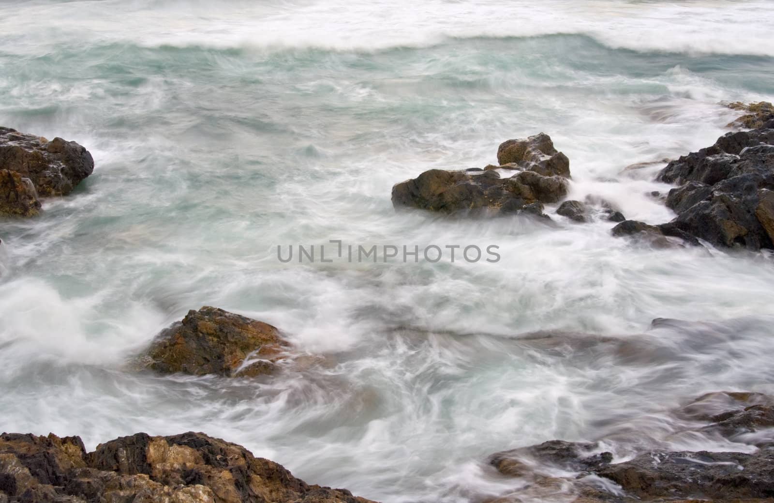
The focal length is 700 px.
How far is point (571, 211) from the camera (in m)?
8.555
